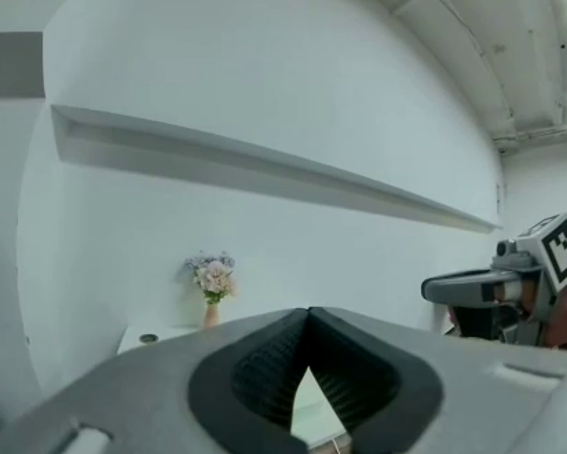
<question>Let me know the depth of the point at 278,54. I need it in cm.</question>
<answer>It's 73.5 cm away.</answer>
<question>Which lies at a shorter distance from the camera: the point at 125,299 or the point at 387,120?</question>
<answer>The point at 125,299 is the nearer one.</answer>
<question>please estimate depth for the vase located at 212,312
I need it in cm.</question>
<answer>Roughly 76.8 cm.</answer>
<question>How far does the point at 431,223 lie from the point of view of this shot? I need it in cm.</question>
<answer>It's about 156.6 cm away.</answer>
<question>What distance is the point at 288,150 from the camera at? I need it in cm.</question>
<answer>The depth is 77.3 cm.</answer>
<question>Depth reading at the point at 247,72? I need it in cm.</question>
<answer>Maybe 68.4 cm.</answer>
